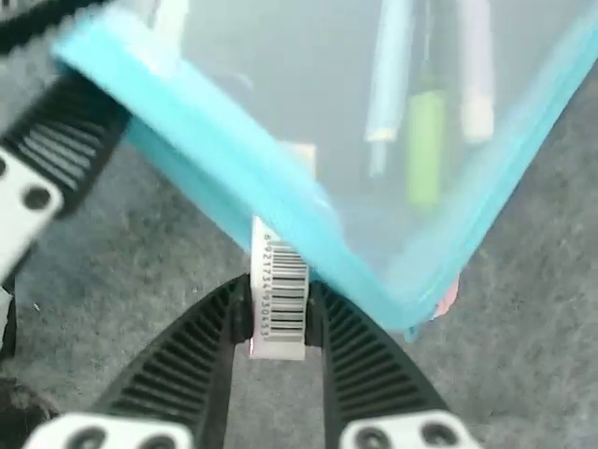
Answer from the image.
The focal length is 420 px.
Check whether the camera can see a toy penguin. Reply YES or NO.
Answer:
NO.
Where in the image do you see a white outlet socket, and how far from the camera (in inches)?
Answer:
I'd need a view that shows the white outlet socket, and this one doesn't.
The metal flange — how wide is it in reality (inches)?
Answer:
No metal flange in view, so I can't say.
